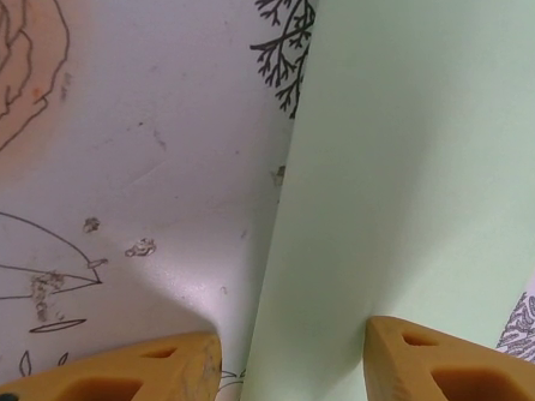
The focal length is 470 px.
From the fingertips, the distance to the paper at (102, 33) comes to 66 mm.
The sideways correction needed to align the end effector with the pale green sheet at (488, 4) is 35 mm right.
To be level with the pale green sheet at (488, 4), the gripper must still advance 16 mm.
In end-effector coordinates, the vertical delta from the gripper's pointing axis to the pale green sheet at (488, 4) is 62 mm up.
